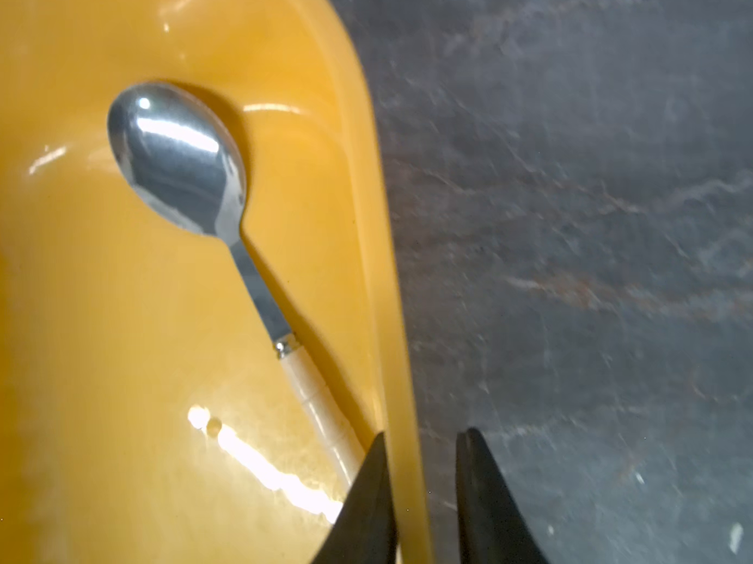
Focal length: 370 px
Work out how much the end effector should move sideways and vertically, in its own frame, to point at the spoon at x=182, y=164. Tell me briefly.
Move 8.4 cm left and 5.4 cm up.
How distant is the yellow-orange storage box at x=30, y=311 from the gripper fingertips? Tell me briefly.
Approximately 15.2 cm.
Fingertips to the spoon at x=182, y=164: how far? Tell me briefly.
About 11.5 cm straight-line.
